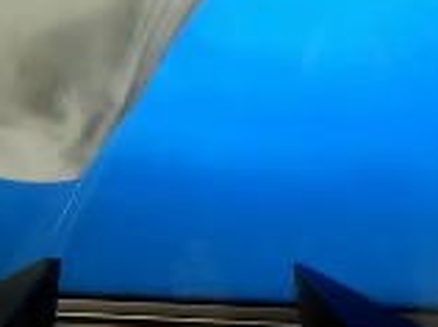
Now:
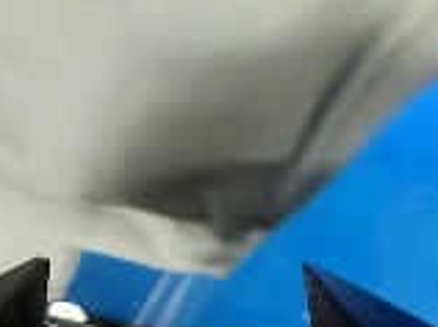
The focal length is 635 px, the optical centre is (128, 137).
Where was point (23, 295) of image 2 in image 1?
on the gripper
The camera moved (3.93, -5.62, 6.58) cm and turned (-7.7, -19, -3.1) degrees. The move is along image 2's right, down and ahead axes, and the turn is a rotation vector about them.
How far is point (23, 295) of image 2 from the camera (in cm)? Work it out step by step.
In image 1: it moves with the camera, so can't triangulate
Depth ~ 14.1 cm
